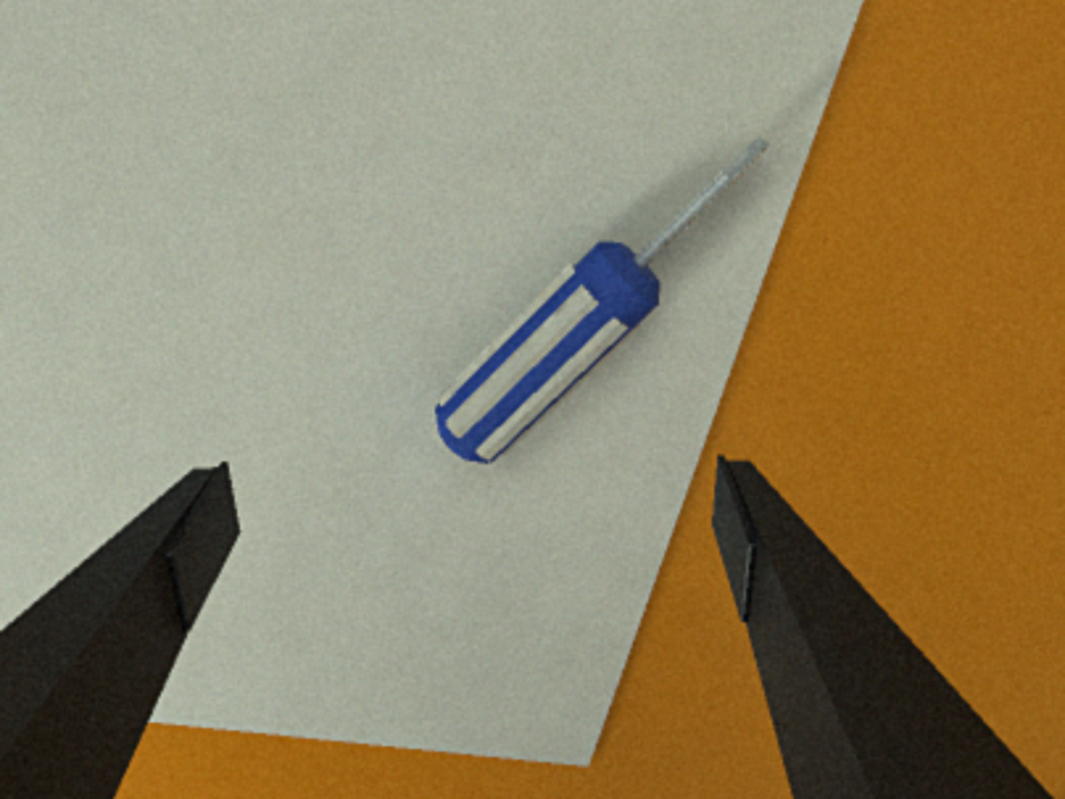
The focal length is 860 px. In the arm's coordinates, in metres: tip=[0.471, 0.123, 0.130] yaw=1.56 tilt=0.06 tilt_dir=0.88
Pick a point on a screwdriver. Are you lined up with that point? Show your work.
Screwdriver: pixel (562, 338)
Spot straight below the gripper: (482, 291)
Offset right in the picture ≈ 0.017 m
Offset up in the picture ≈ -0.003 m
Picture right, in the arm's axes = (cos(yaw), sin(yaw)) = (cos(1.56), sin(1.56)) = (0.011, 1.000)
Picture up, in the arm's axes = (-sin(yaw), cos(yaw)) = (-1.000, 0.011)
Move = offset right × picture right + offset up × picture up = 0.017 × (0.011, 1.000) + (-0.003) × (-1.000, 0.011) = (0.003, 0.017) m
New position = tip + move = (0.471, 0.123) + (0.003, 0.017) = (0.474, 0.140) m
Distance to move = √(0.003² + 0.017²) = 0.017 m
Lined up (within 0.02 m)? 0.017 < 0.02, so yes
